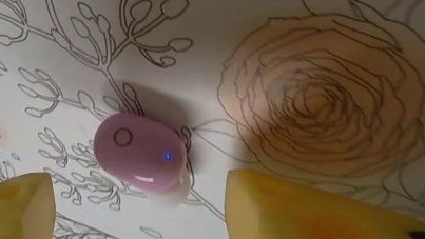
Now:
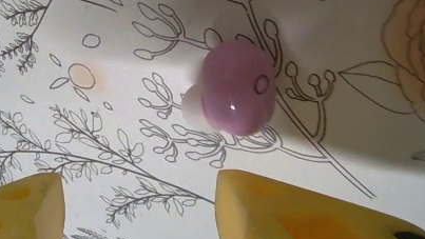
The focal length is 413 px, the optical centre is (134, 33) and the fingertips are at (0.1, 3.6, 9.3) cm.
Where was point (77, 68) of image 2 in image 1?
out of view
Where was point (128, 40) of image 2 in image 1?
[18, 100]
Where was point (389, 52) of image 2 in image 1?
[227, 111]
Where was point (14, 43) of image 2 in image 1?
out of view
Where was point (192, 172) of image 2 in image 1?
[97, 213]
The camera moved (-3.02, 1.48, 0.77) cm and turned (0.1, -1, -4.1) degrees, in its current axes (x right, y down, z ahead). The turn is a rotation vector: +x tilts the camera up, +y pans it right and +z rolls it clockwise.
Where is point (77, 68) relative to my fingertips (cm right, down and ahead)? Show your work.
Match in image 1: out of view, so can't triangulate
Depth ≈ 12.2 cm
Right of the camera = (x − centre x) × depth ÷ focal length = (77 − 134) × 12.2 ÷ 413 = -1.7 cm
Down from the camera = (y − centre y) × depth ÷ focal length = (68 − 33) × 12.2 ÷ 413 = 1.0 cm
From the fingertips = (right, down, depth) − fingertips = (-1.7, 1.0, 12.2) − (0.1, 3.6, 9.3) = (-1.8, -2.6, 2.9) cm
Between the fingers? no
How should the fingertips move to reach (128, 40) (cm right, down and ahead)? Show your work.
Match in image 1: (18, 100)
Lens distortion: small
Without the rotation = (18, 100) rotated by (-0.1, 1, 4.1) degrees = (21, 92)
Parallax in x = 21 − 128 = -107 px
Pixels from centre = 21 − 134 = -113 px
Depth = (focal length × move right − pixels from centre × move ahead) ÷ parallax = (413 × (-3.02) − (-113) × 0.77) ÷ (-107) = (-1247.26 − (-87.01)) ÷ (-107) = -1160.25 ÷ (-107) = 10.8 cm
Right of the camera = (x − centre x) × depth ÷ focal length = (128 − 134) × 10.8 ÷ 413 = -0.2 cm
Down from the camera = (y − centre y) × depth ÷ focal length = (40 − 33) × 10.8 ÷ 413 = 0.2 cm
From the fingertips = (right, down, depth) − fingertips = (-0.2, 0.2, 10.8) − (0.1, 3.6, 9.3) = (-0.3, -3.4, 1.5) cm
Between the fingers? no
